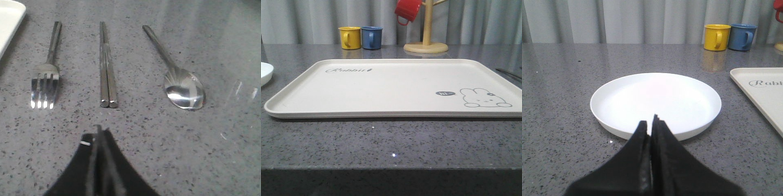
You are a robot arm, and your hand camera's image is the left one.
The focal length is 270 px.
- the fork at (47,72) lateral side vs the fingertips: left
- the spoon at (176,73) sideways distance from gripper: right: 3 inches
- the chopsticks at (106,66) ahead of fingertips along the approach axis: 7 inches
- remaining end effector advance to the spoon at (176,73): 6 inches
